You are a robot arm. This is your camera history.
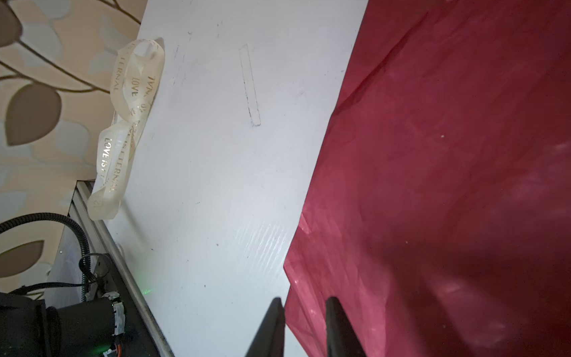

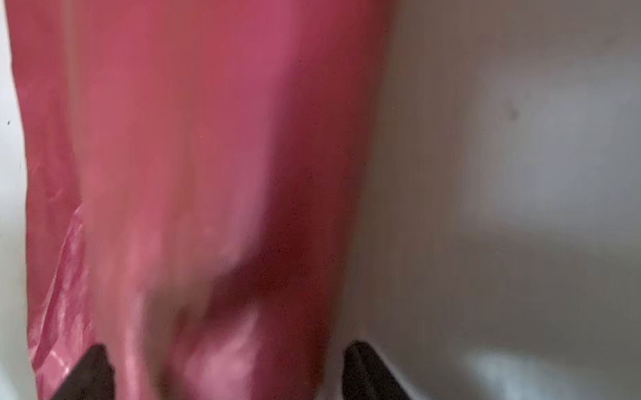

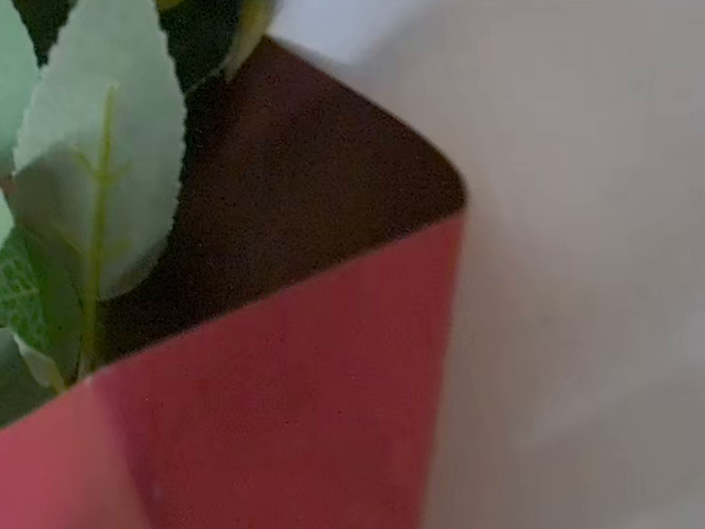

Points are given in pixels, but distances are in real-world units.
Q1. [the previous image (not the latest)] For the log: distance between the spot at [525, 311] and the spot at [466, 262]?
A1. 1.1 centimeters

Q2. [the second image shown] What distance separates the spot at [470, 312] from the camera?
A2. 10.1 centimeters

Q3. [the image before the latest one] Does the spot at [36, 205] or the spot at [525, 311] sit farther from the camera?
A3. the spot at [36, 205]

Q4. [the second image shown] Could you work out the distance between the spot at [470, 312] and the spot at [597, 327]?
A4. 2.0 centimeters

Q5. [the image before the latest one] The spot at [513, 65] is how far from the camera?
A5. 8.7 centimeters

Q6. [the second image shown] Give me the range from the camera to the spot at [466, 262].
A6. 10.0 centimeters

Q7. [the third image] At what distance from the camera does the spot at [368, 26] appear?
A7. 14.3 centimeters

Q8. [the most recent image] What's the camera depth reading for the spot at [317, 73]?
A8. 14.4 centimeters

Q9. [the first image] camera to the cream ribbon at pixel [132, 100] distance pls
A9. 35.1 centimeters

